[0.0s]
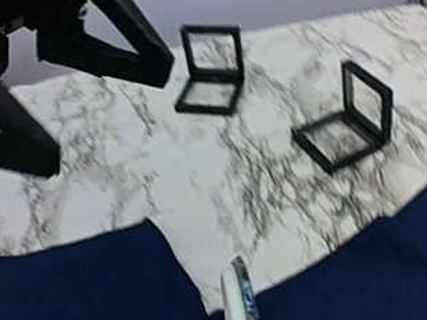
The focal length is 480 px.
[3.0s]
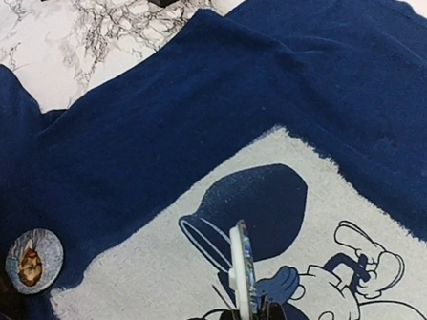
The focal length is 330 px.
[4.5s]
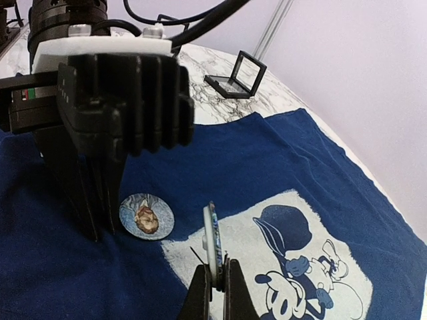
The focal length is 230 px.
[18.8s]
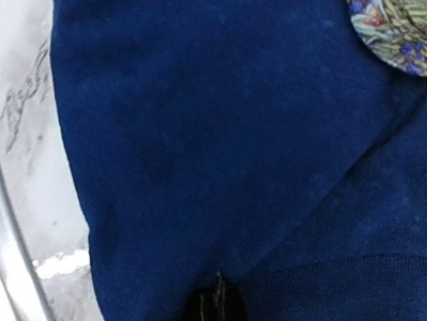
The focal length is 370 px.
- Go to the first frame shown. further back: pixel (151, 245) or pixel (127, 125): pixel (127, 125)
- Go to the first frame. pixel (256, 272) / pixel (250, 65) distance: 31.4 centimetres
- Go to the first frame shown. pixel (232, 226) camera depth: 41.9 centimetres
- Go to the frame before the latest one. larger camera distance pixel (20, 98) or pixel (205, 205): pixel (205, 205)
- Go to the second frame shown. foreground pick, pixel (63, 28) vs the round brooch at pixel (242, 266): the round brooch at pixel (242, 266)
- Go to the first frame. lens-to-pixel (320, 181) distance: 44.8 centimetres
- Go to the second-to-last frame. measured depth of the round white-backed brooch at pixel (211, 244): 9.0 centimetres
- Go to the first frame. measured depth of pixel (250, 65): 61.1 centimetres
